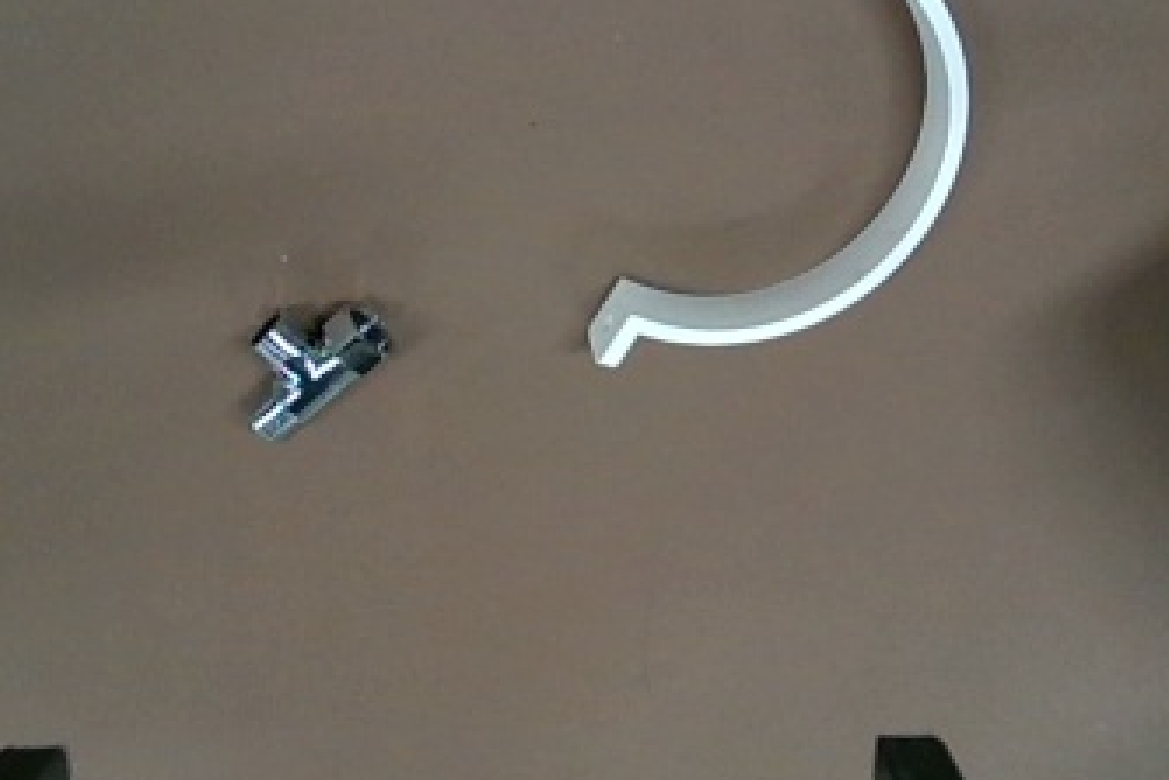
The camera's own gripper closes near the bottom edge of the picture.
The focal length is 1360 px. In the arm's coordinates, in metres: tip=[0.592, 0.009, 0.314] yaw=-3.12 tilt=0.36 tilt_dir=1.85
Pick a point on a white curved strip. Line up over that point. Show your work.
White curved strip: at (638, 313)
Going straight down, the gripper lands at: (442, 47)
Error right in the image ≈ 0.065 m
Error up in the image ≈ -0.098 m
Image right, in the arm's axes = (cos(yaw), sin(yaw)) = (cos(-3.12), sin(-3.12)) = (-1.000, -0.022)
Image up, in the arm's axes = (-sin(yaw), cos(yaw)) = (0.022, -1.000)
Move = error right * image right + error up * image up = 0.065 * (-1.000, -0.022) + (-0.098) * (0.022, -1.000) = (-0.067, 0.097) m
New position = tip + move = (0.592, 0.009) + (-0.067, 0.097) = (0.525, 0.106) m
Distance to move = sqrt((-0.067)^2 + 0.097^2) = 0.118 m
Lined up before the move (within 0.02 m)? 0.118 >= 0.02, so no
